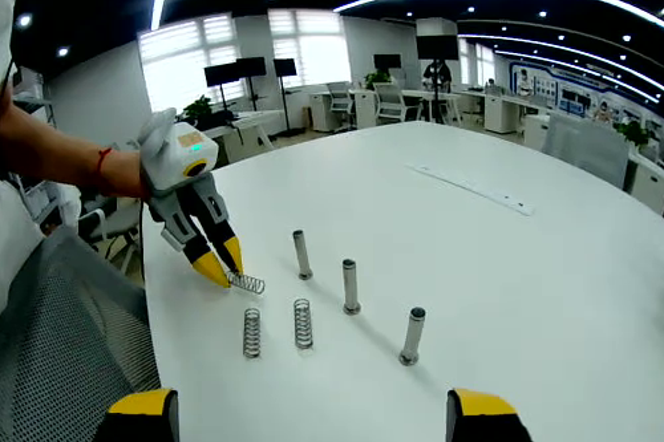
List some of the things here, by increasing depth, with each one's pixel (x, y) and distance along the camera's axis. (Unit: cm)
- silver metal pin: [409, 353], 21.5 cm
- silver metal pin: [351, 304], 27.2 cm
- silver metal pin: [306, 272], 32.7 cm
- white ruler: [498, 197], 44.6 cm
- white desk: [246, 120], 204.3 cm
- black monitor: [440, 47], 245.1 cm
- green potted plant: [198, 110], 252.3 cm
- gray mesh chair: [392, 104], 320.2 cm
- green potted plant: [377, 76], 345.2 cm
- black monitor: [226, 73], 346.9 cm
- black monitor: [254, 67], 364.4 cm
- black monitor: [283, 67], 392.6 cm
- black monitor: [384, 63], 455.7 cm

